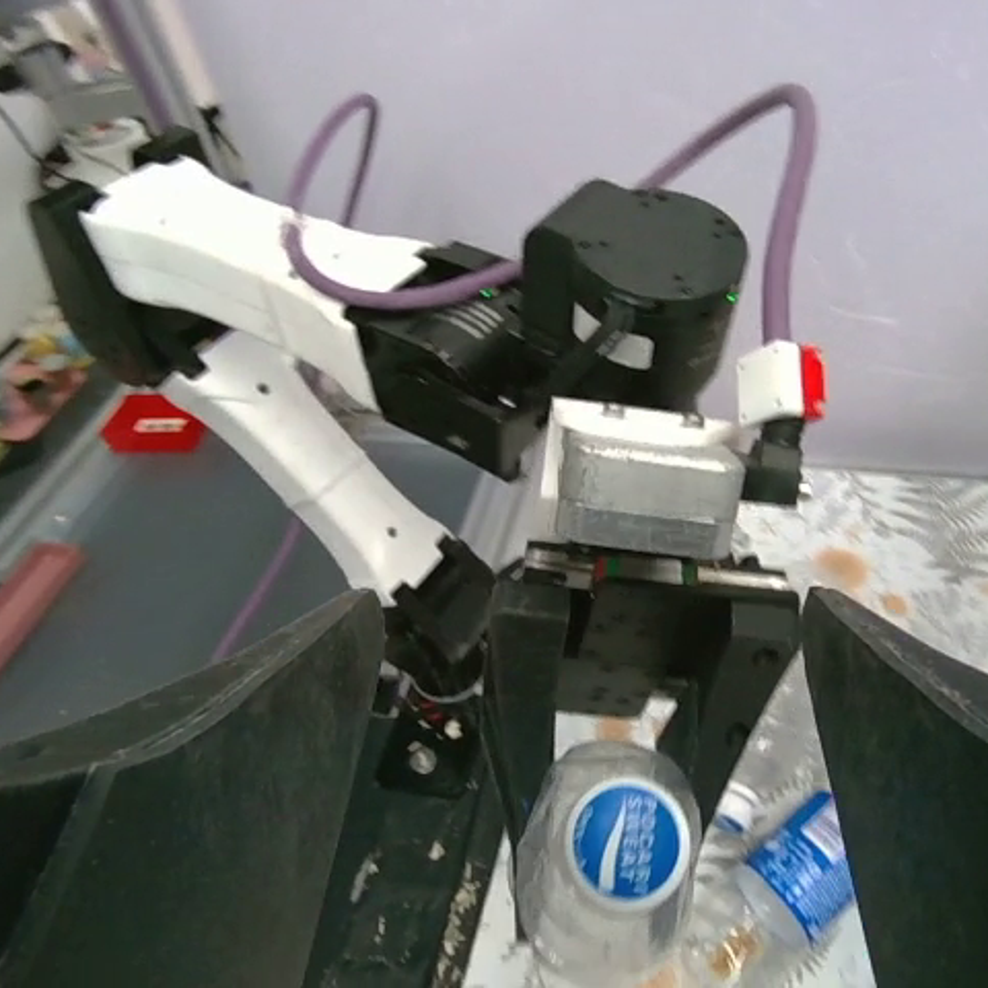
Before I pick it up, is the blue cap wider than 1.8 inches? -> No
